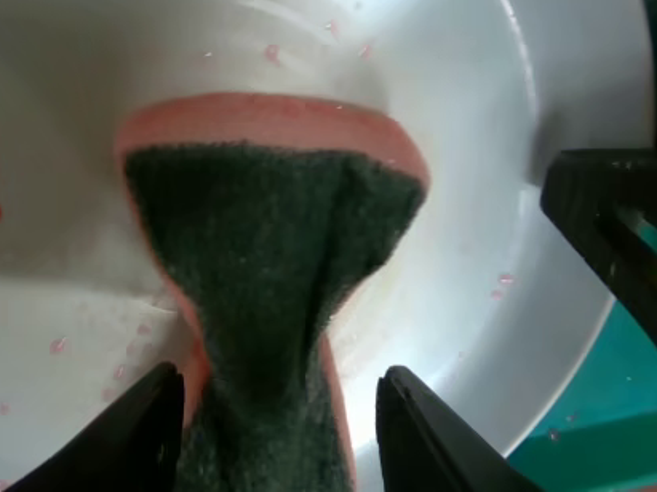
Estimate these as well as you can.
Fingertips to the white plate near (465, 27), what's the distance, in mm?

Estimated at 79 mm.

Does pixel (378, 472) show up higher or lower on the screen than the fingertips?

Pixel (378, 472) is lower in the camera image.

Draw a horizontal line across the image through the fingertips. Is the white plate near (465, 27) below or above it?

The white plate near (465, 27) appears above the fingertips in the image.

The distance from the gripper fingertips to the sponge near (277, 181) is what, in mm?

roughly 44 mm

